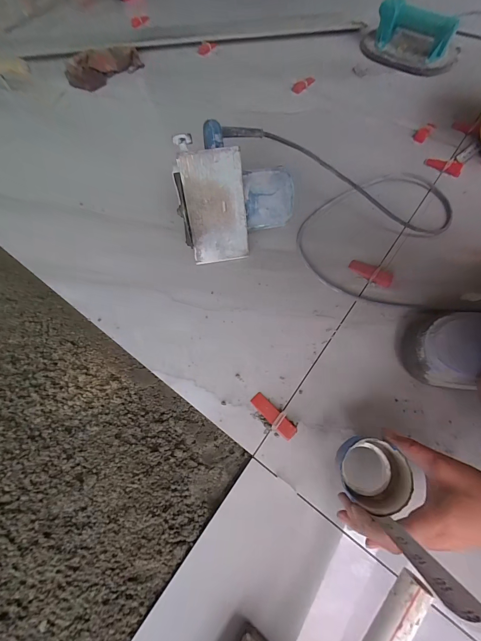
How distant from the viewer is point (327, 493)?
361mm

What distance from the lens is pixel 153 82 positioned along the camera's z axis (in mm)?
740

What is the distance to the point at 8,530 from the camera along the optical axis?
359 millimetres

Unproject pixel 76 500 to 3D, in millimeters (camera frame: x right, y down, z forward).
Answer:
(-220, 240, 372)

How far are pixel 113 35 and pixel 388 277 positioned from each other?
966 millimetres

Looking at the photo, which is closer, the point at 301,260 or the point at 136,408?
the point at 136,408

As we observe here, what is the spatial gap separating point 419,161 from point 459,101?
0.923 ft

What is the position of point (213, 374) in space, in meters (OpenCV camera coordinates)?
(-0.041, 0.083, 0.428)

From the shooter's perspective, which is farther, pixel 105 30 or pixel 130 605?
pixel 105 30

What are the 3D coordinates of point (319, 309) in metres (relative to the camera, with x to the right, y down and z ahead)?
(0.131, -0.018, 0.462)

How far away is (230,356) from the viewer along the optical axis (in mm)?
437

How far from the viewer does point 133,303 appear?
0.485 metres

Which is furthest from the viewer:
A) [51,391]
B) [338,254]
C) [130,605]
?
[338,254]

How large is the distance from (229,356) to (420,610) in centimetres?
32.3

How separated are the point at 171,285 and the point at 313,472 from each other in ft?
1.201

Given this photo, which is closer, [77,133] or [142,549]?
[142,549]

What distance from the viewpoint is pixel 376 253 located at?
19.93 inches

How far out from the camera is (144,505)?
365 millimetres

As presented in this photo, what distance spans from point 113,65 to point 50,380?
76.6 centimetres

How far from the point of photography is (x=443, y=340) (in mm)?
379

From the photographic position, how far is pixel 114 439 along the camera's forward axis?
1.305ft

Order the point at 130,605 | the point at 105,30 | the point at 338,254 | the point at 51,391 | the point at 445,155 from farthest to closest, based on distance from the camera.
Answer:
the point at 105,30 > the point at 445,155 > the point at 338,254 > the point at 51,391 > the point at 130,605

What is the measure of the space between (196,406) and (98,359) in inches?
6.96
